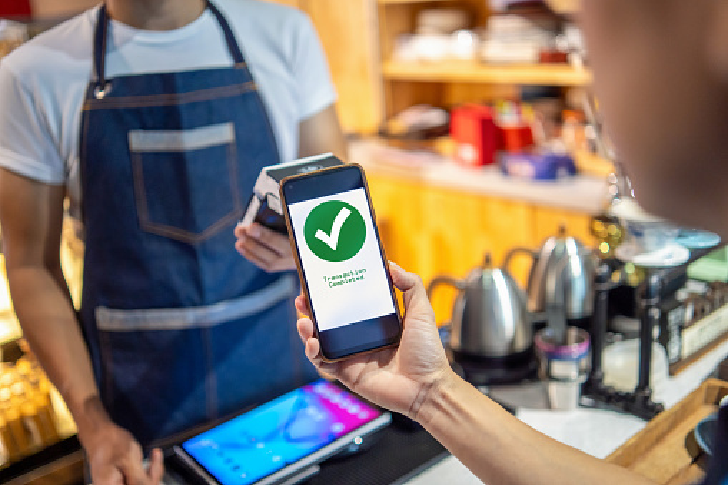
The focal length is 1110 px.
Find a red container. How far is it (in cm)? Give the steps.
Position in the image: (474, 135)
Edges: (468, 105), (479, 165)
Span in the image = √((479 - 468)² + (165 - 105)²) = 61 px
Physical span ≈ 18.0 cm
Depth = focal length × physical span / span in the image = 1110 × 18.0 / 61 = 327.5 cm
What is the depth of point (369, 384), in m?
1.573
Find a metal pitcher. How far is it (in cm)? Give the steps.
Position in the image: (488, 314)
Edges: (466, 276), (511, 355)
Span in the image = √((511 - 466)² + (355 - 276)²) = 91 px
Physical span ≈ 15.1 cm
Depth = focal length × physical span / span in the image = 1110 × 15.1 / 91 = 184.2 cm
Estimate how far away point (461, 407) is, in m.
1.544
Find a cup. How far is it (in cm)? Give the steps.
Position in the image: (564, 365)
Edges: (565, 408), (567, 329)
Span in the image = √((567 - 565)² + (408 - 329)²) = 79 px
Physical span ≈ 12.8 cm
Depth = focal length × physical span / span in the image = 1110 × 12.8 / 79 = 179.8 cm
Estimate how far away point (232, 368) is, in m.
1.949
